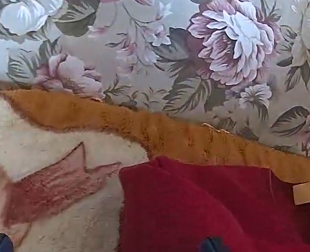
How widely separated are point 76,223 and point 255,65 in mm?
200

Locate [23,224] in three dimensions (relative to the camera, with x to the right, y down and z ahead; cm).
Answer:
(-8.0, 6.0, 16.1)

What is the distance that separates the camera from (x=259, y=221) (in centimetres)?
20.1

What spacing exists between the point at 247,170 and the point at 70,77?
17.4 cm

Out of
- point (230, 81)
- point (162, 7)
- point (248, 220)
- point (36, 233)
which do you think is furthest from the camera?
point (230, 81)

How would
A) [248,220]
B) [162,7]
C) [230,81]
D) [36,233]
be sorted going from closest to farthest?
[36,233] < [248,220] < [162,7] < [230,81]

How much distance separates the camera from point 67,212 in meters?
0.178

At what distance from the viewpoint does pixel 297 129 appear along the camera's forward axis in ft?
0.954

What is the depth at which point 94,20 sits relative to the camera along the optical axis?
23.1 cm

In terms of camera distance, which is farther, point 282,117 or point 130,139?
point 282,117

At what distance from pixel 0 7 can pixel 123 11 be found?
10.5cm

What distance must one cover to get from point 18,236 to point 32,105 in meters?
0.113

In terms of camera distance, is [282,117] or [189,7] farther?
[282,117]

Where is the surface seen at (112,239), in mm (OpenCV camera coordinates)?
(-26, 71, 174)

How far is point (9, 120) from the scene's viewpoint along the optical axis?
0.694ft

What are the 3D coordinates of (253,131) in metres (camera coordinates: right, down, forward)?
(0.102, 0.004, 0.292)

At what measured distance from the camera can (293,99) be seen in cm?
27.2

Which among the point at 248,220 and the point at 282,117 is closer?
the point at 248,220

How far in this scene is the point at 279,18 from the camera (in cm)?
23.7

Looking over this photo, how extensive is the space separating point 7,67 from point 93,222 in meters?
0.167

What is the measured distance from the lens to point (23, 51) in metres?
0.238

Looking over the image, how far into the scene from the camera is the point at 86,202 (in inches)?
7.39

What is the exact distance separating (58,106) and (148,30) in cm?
9.9
